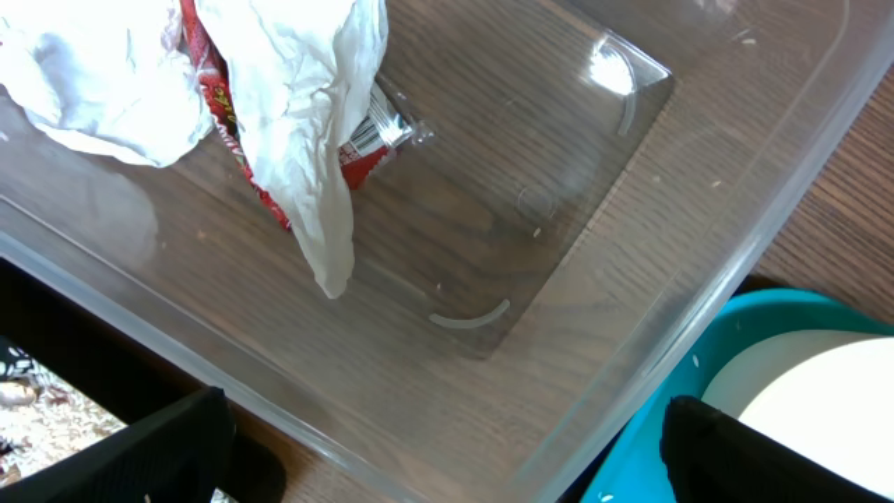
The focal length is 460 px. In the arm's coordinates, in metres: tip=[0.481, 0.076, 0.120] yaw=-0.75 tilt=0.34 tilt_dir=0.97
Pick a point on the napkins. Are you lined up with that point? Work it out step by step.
Napkins: at (302, 97)
Going straight down, the gripper lands at: (460, 292)
Error right in the picture ≈ -0.057 m
Error up in the picture ≈ 0.081 m
Picture right, in the arm's axes = (cos(yaw), sin(yaw)) = (cos(-0.75), sin(-0.75)) = (0.732, -0.682)
Picture up, in the arm's axes = (-sin(yaw), cos(yaw)) = (0.682, 0.732)
Move = error right × picture right + error up × picture up = -0.057 × (0.732, -0.682) + 0.081 × (0.682, 0.732) = (0.014, 0.098) m
New position = tip + move = (0.481, 0.076) + (0.014, 0.098) = (0.495, 0.174) m
Distance to move = √(0.014² + 0.098²) = 0.099 m
Lined up (within 0.02 m)? 0.099 ≥ 0.02, so no
